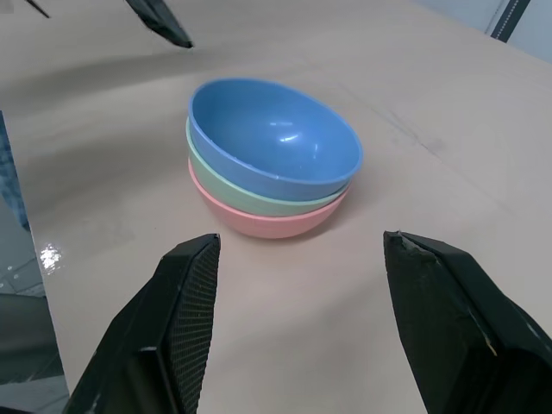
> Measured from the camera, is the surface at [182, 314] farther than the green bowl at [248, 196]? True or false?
false
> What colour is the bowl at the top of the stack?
The top bowl is blue.
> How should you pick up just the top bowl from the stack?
Pinch its rim gently and lift it straight up slowly so the bowls beneath don't come with it.
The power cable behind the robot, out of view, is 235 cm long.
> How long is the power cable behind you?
235 cm
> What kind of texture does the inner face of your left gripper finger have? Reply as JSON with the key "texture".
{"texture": "fine ridged grid"}
